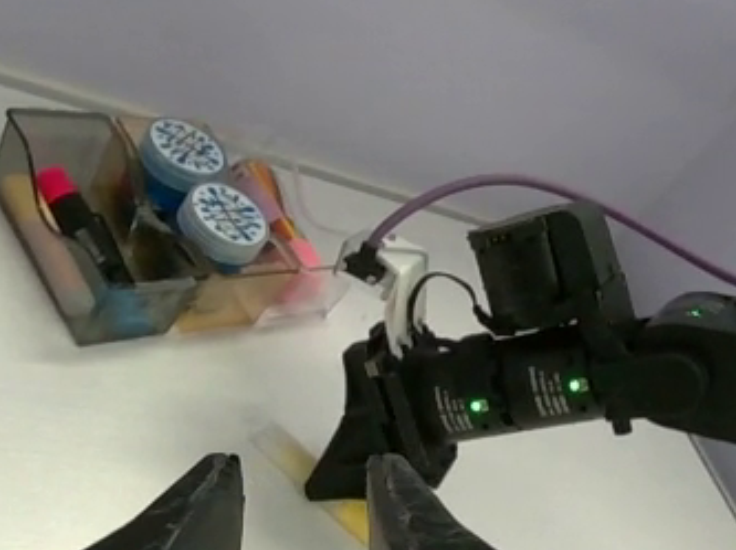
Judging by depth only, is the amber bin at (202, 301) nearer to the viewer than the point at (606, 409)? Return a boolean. false
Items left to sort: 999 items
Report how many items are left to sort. 999 items
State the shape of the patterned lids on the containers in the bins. The patterned lids are round.
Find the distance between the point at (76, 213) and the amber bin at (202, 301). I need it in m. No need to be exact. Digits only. 0.11
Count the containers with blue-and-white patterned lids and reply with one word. Two
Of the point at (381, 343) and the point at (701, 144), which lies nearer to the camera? point at (381, 343)
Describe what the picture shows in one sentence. A black robot arm with a gripper reaches over a white surface near a yellowish strip, with translucent bins holding pens and round containers beside it.
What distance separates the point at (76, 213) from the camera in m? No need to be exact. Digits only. 0.60
